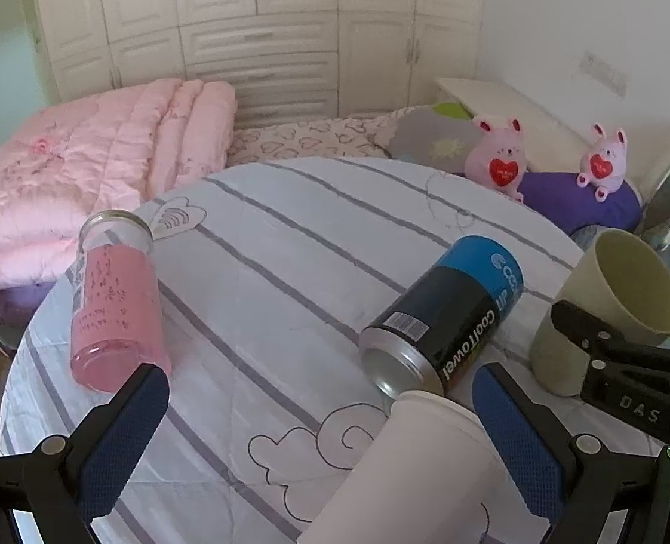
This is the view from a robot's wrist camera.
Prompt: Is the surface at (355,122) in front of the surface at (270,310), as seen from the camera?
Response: Nope

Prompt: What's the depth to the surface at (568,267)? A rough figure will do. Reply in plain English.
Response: 1 foot from the camera.

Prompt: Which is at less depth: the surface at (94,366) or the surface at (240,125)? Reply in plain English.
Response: The surface at (94,366) sits closer.

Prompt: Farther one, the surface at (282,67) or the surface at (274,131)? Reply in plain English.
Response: I think the surface at (282,67).

